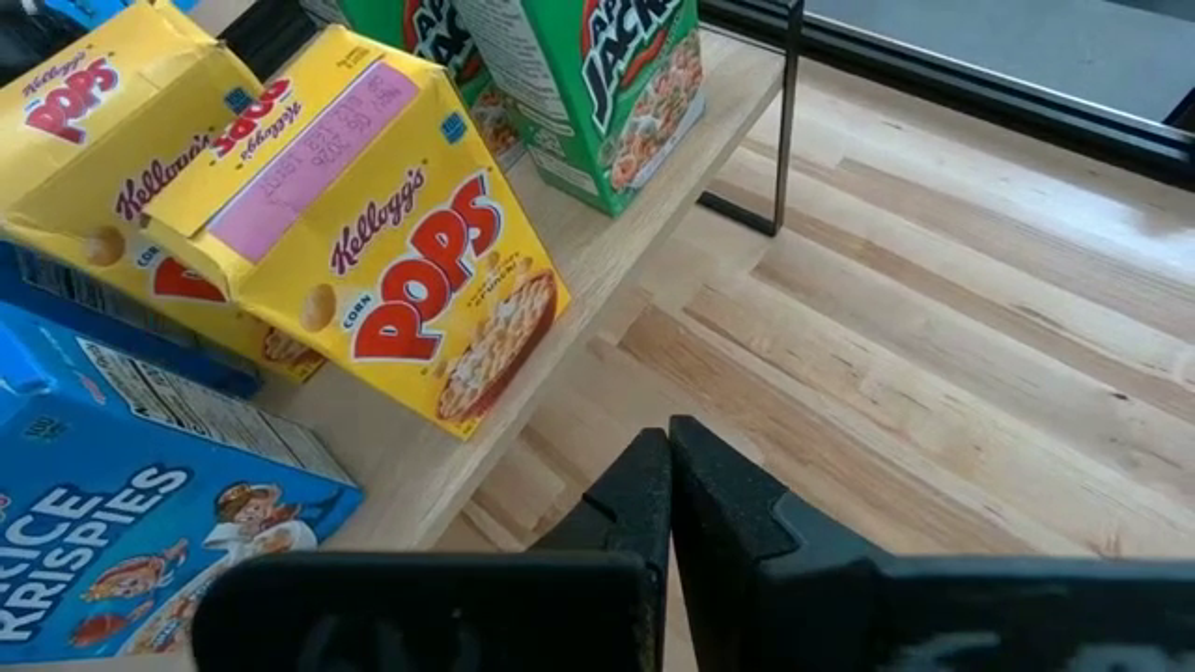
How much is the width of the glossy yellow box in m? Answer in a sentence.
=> I'd estimate 0.070 meters.
